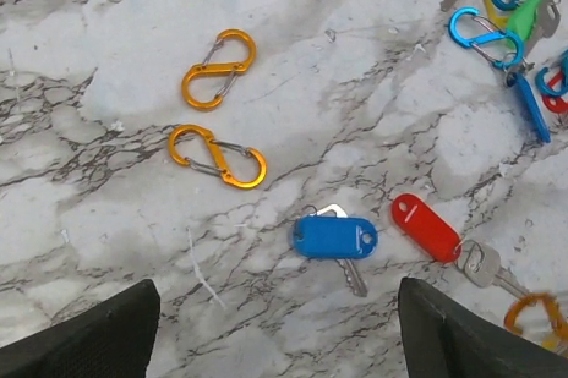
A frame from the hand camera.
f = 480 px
Reading this image like a line of English text, which would you reach first, the blue-tagged key at (320,236) or the red-tagged key at (415,218)?
[A] the blue-tagged key [B] the red-tagged key
-> A
If you traced a finger across the picture starting from its right side, would it hit the red-tagged key at (415,218) after the blue-tagged key at (320,236)?
[A] yes [B] no
-> B
